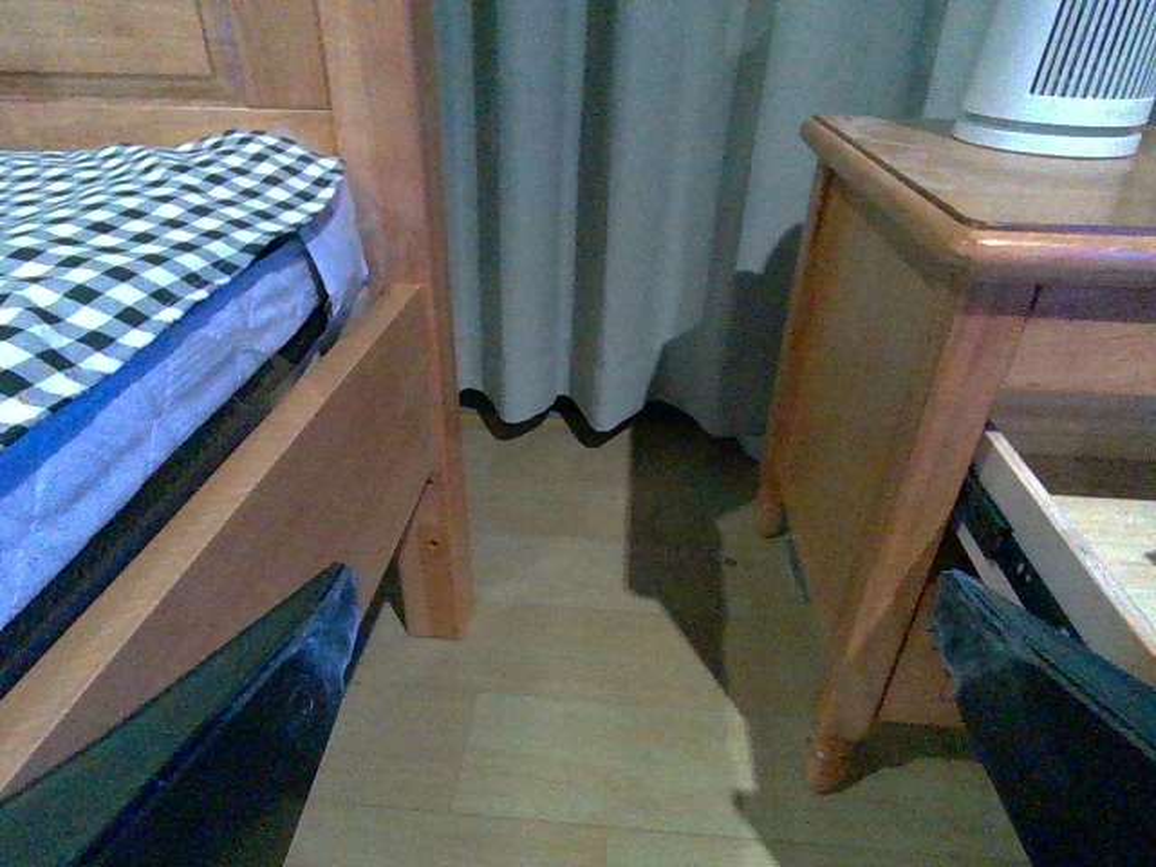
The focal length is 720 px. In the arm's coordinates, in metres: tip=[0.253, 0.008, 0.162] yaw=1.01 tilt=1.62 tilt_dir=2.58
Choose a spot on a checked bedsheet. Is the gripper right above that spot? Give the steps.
Checked bedsheet: pixel (129, 215)
Spot straight below the gripper: below the picture
Gap right in the picture ≈ -0.224 m
Gap up in the picture ≈ 0.275 m
Picture right, in the arm's axes = (cos(yaw), sin(yaw)) = (cos(1.01), sin(1.01)) = (0.532, 0.847)
Picture up, in the arm's axes = (-sin(yaw), cos(yaw)) = (-0.847, 0.532)
Move = gap right × picture right + gap up × picture up = -0.224 × (0.532, 0.847) + 0.275 × (-0.847, 0.532) = (-0.352, -0.043) m
Target = tip + move = (0.253, 0.008) + (-0.352, -0.043) = (-0.099, -0.035) m
Distance to move = √((-0.352)² + (-0.043)²) = 0.355 m
Lined up (within 0.02 m)? 0.355 ≥ 0.02, so no
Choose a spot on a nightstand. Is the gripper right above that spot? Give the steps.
Nightstand: pixel (902, 363)
Spot straight below the gripper: below the picture
Gap right in the picture ≈ 0.201 m
Gap up in the picture ≈ 0.346 m
Picture right, in the arm's axes = (cos(yaw), sin(yaw)) = (cos(1.01), sin(1.01)) = (0.532, 0.847)
Picture up, in the arm's axes = (-sin(yaw), cos(yaw)) = (-0.847, 0.532)
Move = gap right × picture right + gap up × picture up = 0.201 × (0.532, 0.847) + 0.346 × (-0.847, 0.532) = (-0.186, 0.354) m
Target = tip + move = (0.253, 0.008) + (-0.186, 0.354) = (0.067, 0.362) m
Distance to move = √((-0.186)² + 0.354²) = 0.400 m
Lined up (within 0.02 m)? 0.400 ≥ 0.02, so no
